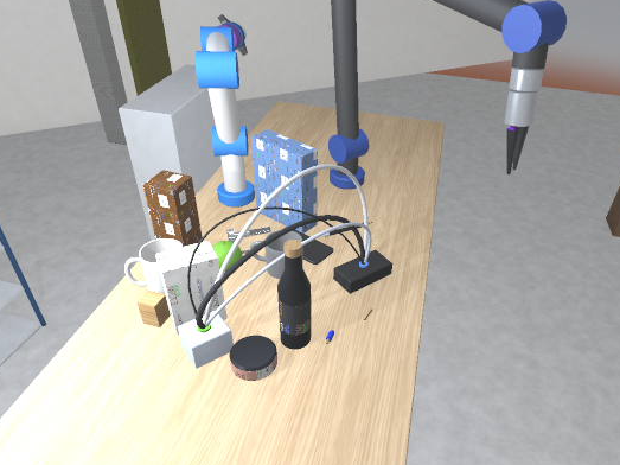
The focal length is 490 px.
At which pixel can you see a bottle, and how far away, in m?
[294,299], 0.874 m

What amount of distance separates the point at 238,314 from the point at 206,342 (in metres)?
0.140

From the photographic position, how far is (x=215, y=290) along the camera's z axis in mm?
877

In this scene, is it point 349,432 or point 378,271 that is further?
point 378,271

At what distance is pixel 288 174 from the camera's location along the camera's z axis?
1.189m

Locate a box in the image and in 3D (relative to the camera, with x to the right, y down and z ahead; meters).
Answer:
(173, 208), at (-0.288, -0.050, 1.087)

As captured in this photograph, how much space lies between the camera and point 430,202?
138.6 centimetres

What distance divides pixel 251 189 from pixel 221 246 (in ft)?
0.988

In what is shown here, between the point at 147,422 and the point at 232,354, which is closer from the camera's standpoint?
the point at 147,422

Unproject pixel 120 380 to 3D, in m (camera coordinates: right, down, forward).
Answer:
(-0.334, 0.263, 0.902)

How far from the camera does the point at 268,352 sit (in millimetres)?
900

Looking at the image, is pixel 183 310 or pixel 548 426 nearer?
pixel 183 310

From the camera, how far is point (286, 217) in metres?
1.270

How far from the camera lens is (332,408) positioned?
84.1cm

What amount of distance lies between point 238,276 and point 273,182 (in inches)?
10.27

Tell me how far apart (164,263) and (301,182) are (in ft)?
1.293

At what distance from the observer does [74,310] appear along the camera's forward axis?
232.9 centimetres

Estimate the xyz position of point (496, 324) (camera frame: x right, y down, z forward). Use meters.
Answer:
(0.871, 0.431, 2.214)

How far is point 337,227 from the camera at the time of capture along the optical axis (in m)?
0.939
